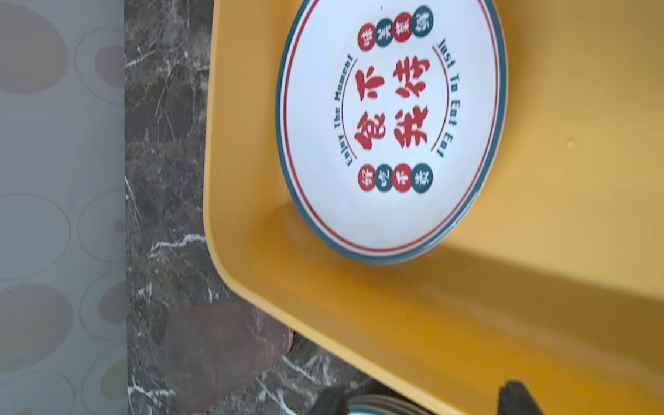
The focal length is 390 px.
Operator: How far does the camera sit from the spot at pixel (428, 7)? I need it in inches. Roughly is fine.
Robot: 9 inches
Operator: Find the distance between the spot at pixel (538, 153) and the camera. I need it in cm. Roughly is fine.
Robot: 20 centimeters
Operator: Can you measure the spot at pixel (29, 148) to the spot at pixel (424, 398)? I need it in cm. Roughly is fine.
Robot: 62 centimeters
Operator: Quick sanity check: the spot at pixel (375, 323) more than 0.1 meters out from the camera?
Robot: yes
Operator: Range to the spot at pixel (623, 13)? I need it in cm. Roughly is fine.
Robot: 16 centimeters
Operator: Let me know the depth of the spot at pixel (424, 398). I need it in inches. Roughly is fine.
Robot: 7 inches
